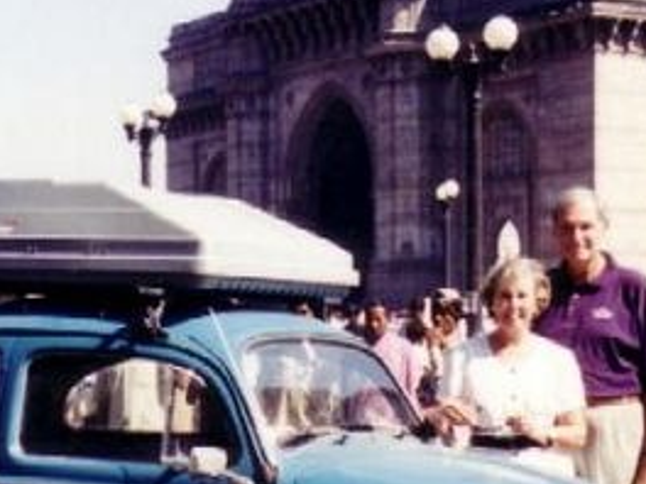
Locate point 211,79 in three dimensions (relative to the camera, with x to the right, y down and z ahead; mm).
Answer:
(-3917, -5724, 60770)

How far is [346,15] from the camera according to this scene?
48.4 m

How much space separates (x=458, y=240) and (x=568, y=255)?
38988 millimetres

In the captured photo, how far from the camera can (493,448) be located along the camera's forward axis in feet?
20.5

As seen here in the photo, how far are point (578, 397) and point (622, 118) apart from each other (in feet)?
115

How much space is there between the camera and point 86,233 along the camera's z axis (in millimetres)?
5957

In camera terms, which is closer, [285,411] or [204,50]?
[285,411]

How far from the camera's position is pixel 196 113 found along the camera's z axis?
201 feet

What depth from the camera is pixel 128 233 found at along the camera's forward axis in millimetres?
5858

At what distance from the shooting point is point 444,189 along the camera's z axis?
35.0 metres

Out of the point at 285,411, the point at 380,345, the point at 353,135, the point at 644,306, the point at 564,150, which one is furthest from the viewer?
the point at 353,135

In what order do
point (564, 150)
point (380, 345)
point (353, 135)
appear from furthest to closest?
point (353, 135) → point (564, 150) → point (380, 345)

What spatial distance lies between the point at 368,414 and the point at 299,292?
53 centimetres

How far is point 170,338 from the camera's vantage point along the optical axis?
561cm

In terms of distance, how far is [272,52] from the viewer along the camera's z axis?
53.1m

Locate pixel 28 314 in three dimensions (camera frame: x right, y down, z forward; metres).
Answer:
(-1.02, 0.25, 5.95)

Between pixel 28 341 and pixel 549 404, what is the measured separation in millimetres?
1948

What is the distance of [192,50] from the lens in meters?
62.0

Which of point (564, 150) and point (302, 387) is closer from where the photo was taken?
point (302, 387)

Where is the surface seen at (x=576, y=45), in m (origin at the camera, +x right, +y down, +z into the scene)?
(5.96, -4.64, 40.83)

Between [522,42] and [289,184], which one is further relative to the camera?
[289,184]

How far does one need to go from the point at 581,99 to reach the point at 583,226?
34.4 metres

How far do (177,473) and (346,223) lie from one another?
4796cm
